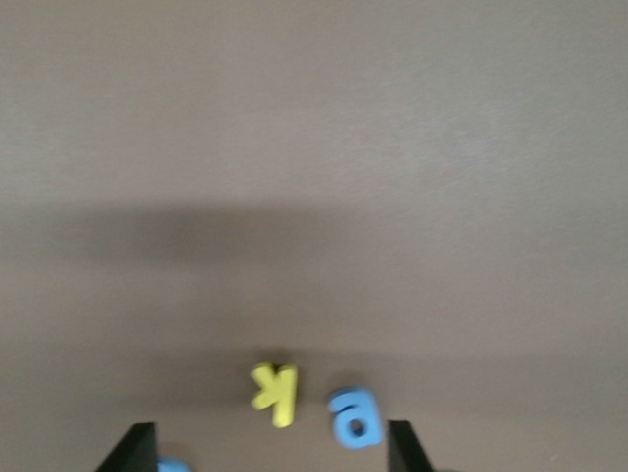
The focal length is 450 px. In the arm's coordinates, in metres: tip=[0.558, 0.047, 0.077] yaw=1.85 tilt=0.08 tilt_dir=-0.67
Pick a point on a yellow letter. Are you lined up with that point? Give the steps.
Yellow letter: at (277, 391)
Going straight down, the gripper lands at: (290, 355)
Error right in the picture ≈ -0.006 m
Error up in the picture ≈ -0.019 m
Picture right, in the arm's axes = (cos(yaw), sin(yaw)) = (cos(1.85), sin(1.85)) = (-0.276, 0.961)
Picture up, in the arm's axes = (-sin(yaw), cos(yaw)) = (-0.961, -0.276)
Move = error right · picture right + error up · picture up = -0.006 · (-0.276, 0.961) + (-0.019) · (-0.961, -0.276) = (0.020, -0.001) m
New position = tip + move = (0.558, 0.047) + (0.020, -0.001) = (0.578, 0.046) m
Length of the move = √(0.020² + (-0.001)²) = 0.02002 m
Lined up (within 0.02 m)? 0.02002 ≥ 0.02, so no
